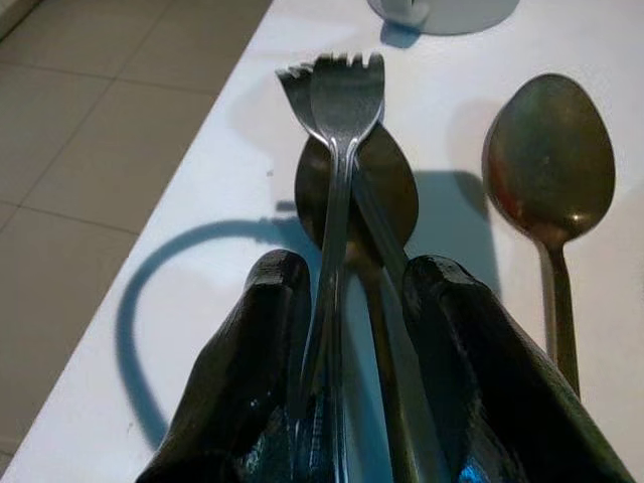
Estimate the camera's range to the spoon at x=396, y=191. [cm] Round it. 15cm
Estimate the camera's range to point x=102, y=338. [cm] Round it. 13cm
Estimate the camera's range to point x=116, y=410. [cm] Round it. 12cm
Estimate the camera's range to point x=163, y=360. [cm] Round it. 13cm
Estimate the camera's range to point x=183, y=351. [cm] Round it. 13cm
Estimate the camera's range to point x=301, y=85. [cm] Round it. 17cm
